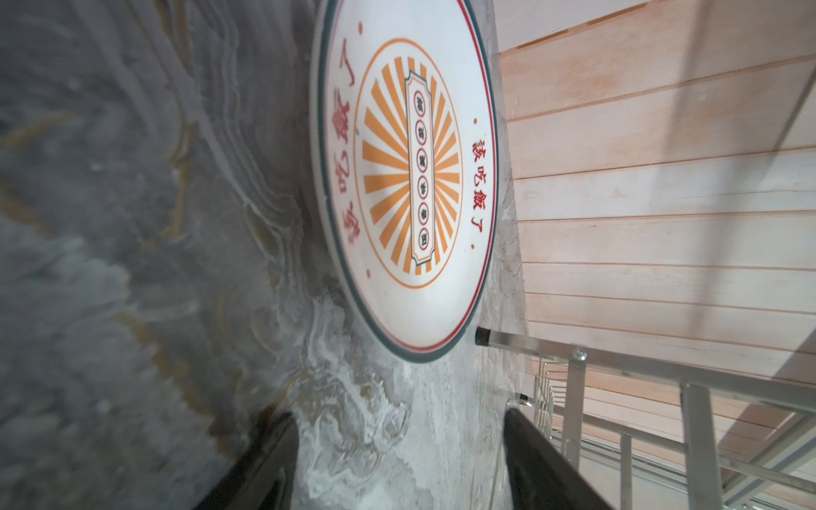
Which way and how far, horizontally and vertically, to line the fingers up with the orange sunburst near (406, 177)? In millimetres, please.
5 millimetres to the right / 60 millimetres up.
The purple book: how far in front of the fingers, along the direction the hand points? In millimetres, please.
Not in view.
